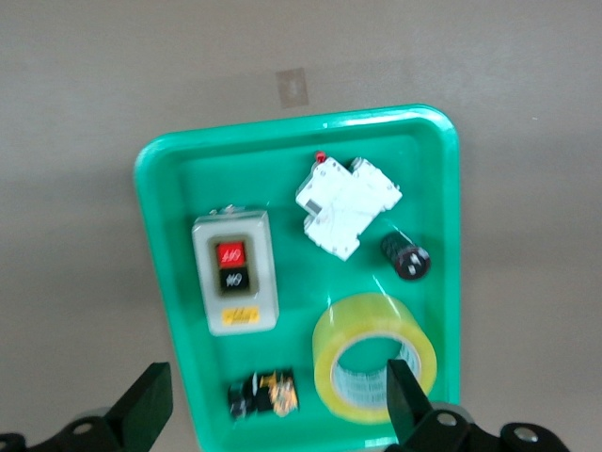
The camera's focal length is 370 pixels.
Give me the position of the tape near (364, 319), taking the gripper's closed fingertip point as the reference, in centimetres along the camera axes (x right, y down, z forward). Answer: [6.3, 1.5, 15.2]
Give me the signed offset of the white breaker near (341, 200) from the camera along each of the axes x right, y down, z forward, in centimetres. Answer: [3.1, -2.4, 29.5]
